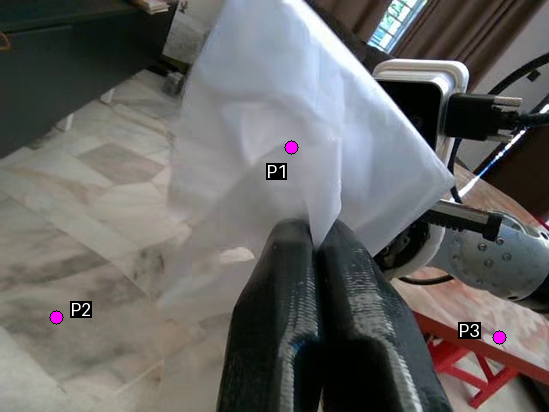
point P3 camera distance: 15.0 inches
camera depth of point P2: 33.9 inches
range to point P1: 3.7 inches
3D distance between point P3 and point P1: 16.1 inches
